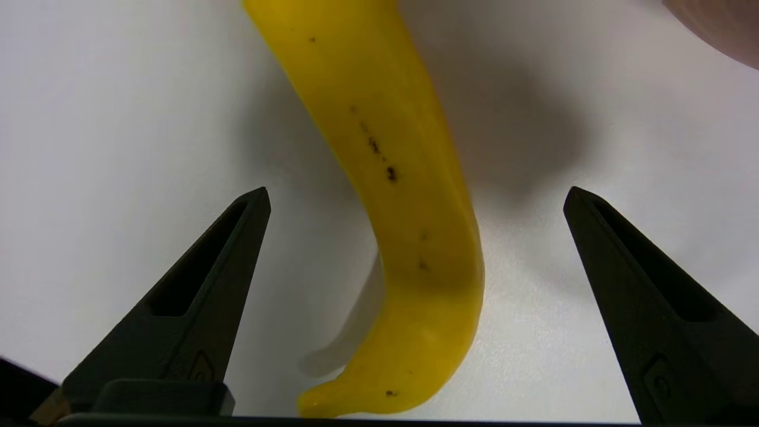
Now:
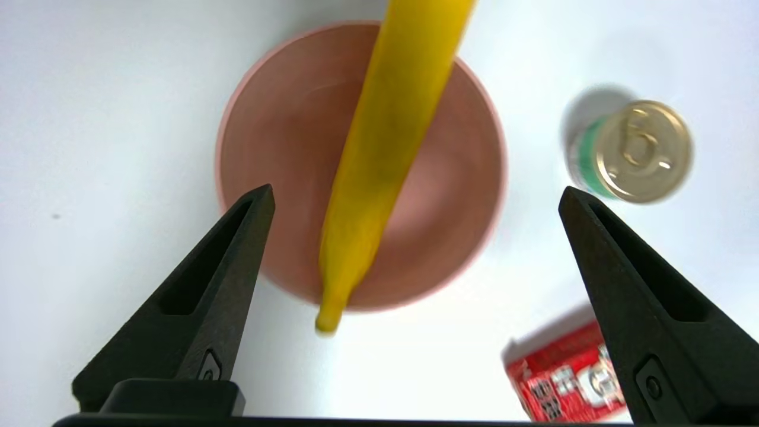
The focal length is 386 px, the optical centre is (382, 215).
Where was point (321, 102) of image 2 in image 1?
out of view
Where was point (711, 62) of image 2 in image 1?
out of view
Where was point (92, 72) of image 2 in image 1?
out of view
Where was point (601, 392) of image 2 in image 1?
out of view
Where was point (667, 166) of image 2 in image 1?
out of view
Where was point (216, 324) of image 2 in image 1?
on the gripper
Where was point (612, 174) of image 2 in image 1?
out of view
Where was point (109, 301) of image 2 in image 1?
[195, 120]
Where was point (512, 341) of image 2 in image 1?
out of view
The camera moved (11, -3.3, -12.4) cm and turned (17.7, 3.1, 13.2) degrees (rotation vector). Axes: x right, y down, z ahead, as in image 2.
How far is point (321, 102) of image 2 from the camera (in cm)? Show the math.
Same point in image 1: out of view, so can't triangulate
Depth ≈ 24.9 cm
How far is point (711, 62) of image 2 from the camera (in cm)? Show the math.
Same point in image 1: out of view, so can't triangulate
Depth ≈ 28.6 cm
